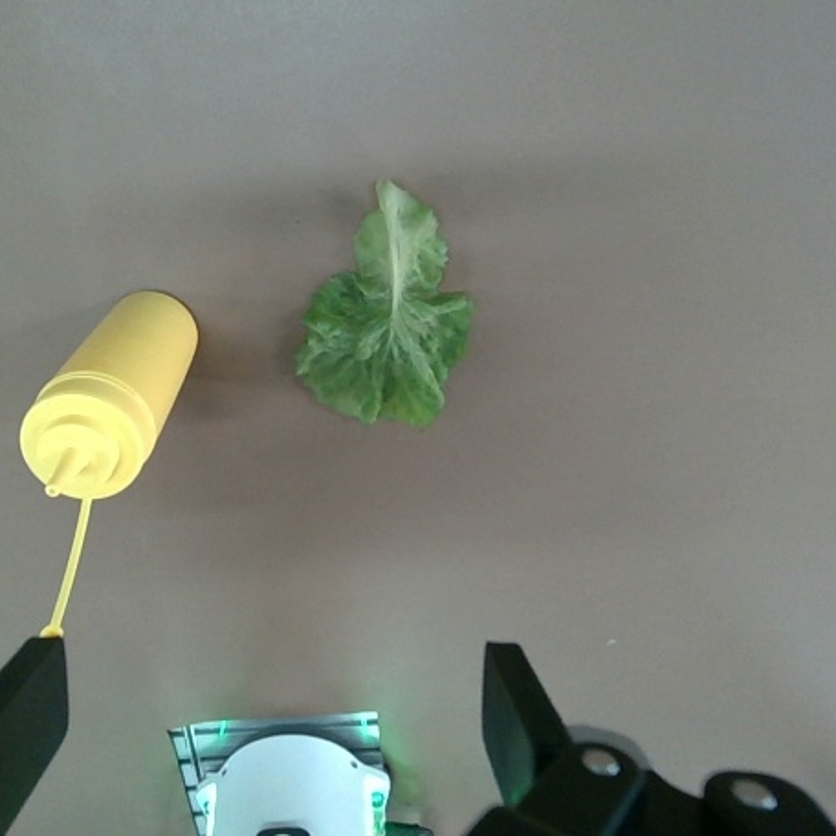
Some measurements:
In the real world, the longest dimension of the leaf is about 5.9 inches.
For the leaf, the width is 4.2 inches.
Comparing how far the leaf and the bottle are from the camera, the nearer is the bottle.
